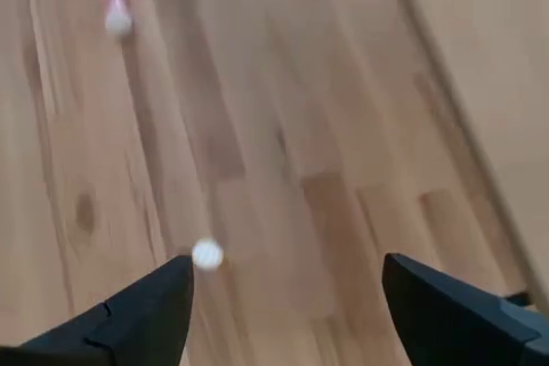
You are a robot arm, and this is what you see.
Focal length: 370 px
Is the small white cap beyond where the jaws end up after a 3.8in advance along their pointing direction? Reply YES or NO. YES
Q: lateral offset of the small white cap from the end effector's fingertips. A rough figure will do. left: 2in
